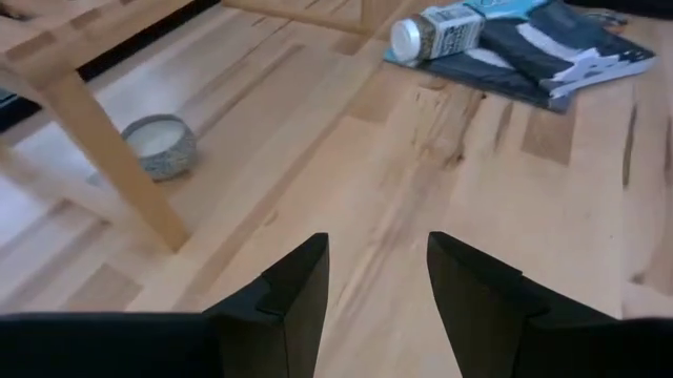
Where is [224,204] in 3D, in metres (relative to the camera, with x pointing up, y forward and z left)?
(-0.010, 0.293, 0.099)

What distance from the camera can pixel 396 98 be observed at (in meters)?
0.380

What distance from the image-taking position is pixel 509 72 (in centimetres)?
39.3

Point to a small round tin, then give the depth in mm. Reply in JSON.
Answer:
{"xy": [158, 146], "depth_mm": 296}

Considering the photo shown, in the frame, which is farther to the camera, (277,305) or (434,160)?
(434,160)

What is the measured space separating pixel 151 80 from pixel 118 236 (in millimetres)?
231

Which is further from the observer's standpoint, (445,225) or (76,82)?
(445,225)

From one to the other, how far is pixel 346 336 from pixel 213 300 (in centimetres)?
9.7

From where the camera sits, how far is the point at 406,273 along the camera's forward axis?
0.824ft

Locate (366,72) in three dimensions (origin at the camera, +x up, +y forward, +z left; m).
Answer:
(0.146, 0.412, -0.033)

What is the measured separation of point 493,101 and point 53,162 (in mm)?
458

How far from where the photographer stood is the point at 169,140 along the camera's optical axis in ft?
0.985

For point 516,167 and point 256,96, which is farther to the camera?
point 256,96

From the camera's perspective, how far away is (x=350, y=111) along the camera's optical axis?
36.8 cm

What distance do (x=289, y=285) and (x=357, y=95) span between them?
1.122 feet

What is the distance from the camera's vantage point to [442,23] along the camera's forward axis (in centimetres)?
38.3

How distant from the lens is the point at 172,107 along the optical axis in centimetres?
38.1

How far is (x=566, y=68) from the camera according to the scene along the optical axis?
14.89 inches

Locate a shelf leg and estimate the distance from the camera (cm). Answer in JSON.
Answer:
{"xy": [116, 158], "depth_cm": 19.5}
